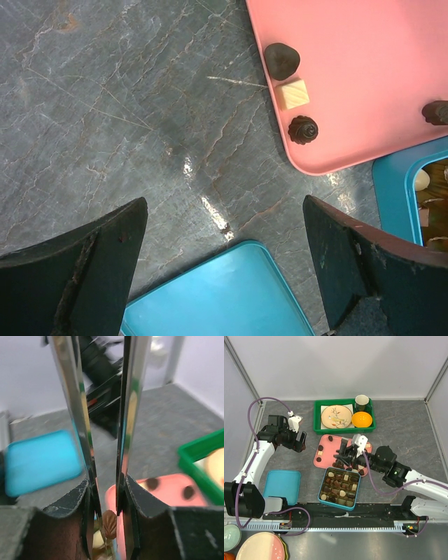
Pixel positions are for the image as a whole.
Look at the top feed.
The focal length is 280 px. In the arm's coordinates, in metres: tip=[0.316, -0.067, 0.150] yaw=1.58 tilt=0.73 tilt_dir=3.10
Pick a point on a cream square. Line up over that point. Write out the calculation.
Cream square: at (292, 93)
Going straight down, the gripper lands at: (220, 166)
Error right in the picture ~ 0.069 m
Error up in the picture ~ 0.072 m
Picture right, in the arm's axes = (cos(yaw), sin(yaw)) = (cos(1.58), sin(1.58)) = (-0.009, 1.000)
Picture up, in the arm's axes = (-sin(yaw), cos(yaw)) = (-1.000, -0.009)
Move = error right * picture right + error up * picture up = 0.069 * (-0.009, 1.000) + 0.072 * (-1.000, -0.009) = (-0.073, 0.068) m
New position = tip + move = (0.316, -0.067) + (-0.073, 0.068) = (0.243, 0.001) m
Distance to move = sqrt((-0.073)**2 + 0.068**2) = 0.100 m
Lined up to begin with (within 0.02 m)? 0.100 >= 0.02, so no
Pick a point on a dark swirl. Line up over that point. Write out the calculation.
Dark swirl: at (302, 129)
Going straight down, the gripper lands at: (220, 166)
Error right in the picture ~ 0.079 m
Error up in the picture ~ 0.038 m
Picture right, in the arm's axes = (cos(yaw), sin(yaw)) = (cos(1.58), sin(1.58)) = (-0.009, 1.000)
Picture up, in the arm's axes = (-sin(yaw), cos(yaw)) = (-1.000, -0.009)
Move = error right * picture right + error up * picture up = 0.079 * (-0.009, 1.000) + 0.038 * (-1.000, -0.009) = (-0.039, 0.079) m
New position = tip + move = (0.316, -0.067) + (-0.039, 0.079) = (0.277, 0.012) m
Distance to move = sqrt((-0.039)**2 + 0.079**2) = 0.088 m
Lined up to begin with (within 0.02 m)? 0.088 >= 0.02, so no
